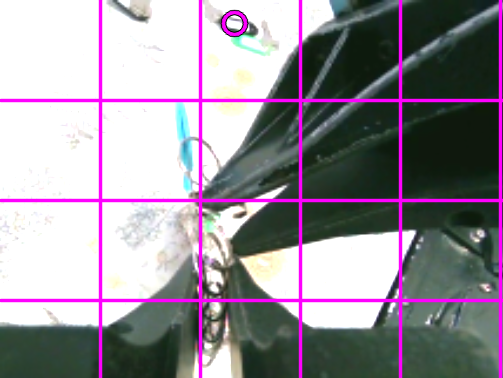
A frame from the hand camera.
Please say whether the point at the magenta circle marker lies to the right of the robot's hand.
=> Yep
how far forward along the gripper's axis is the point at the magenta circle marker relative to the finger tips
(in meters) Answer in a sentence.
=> Ignoring sideways offset, the point at the magenta circle marker is ahead of the fingertips along the tool axis by 0.343 metres.
